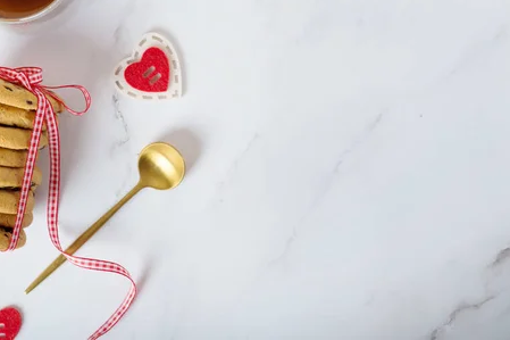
- What distance separates the spot at pixel x=156, y=109 from the camera?
- 57.8 centimeters
- How far off is the gold spoon @ x=151, y=175 from whoever took this picture?
- 57.0 centimeters
- What's the depth to the spot at pixel x=240, y=171?
- 57.9 centimeters
- What is the Euclidean distance between the spot at pixel x=202, y=179 and the gold spoon @ x=151, y=175?
- 3.3 centimeters
- At what distance from the camera does the spot at pixel x=398, y=46 appear?
- 57.6 centimeters
- What's the distance to the spot at pixel x=202, y=179 from the camera position?
- 57.9 centimeters
- how far away is the spot at pixel x=240, y=171 from the spot at pixel x=398, y=46
- 12.7 centimeters
